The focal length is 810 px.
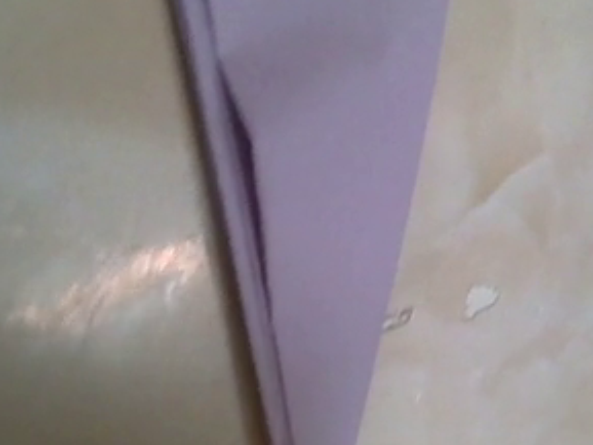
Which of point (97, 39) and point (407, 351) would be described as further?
point (407, 351)

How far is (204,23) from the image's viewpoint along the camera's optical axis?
0.067 meters

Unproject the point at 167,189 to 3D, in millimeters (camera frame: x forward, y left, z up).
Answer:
(68, 11, 3)

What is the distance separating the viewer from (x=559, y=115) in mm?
104

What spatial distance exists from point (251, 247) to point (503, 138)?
0.039 m

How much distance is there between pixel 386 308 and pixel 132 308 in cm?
3.2

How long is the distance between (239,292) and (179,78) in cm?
2.0

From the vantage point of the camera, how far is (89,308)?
0.215 feet

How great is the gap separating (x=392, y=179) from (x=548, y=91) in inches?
1.15

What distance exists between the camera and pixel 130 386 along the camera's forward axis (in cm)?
6.9

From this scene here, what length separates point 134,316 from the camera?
0.224ft

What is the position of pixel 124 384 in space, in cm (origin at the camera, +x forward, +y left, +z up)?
(6.9, 1.5, -1.4)

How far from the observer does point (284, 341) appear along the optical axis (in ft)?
0.261

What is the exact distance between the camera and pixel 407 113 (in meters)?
0.085

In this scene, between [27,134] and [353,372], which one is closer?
[27,134]

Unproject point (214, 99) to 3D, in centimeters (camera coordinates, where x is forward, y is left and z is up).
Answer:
(6.9, 0.7, 1.0)

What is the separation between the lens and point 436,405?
0.100 meters

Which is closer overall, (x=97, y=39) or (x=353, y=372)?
(x=97, y=39)

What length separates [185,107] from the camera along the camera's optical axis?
6.8 cm
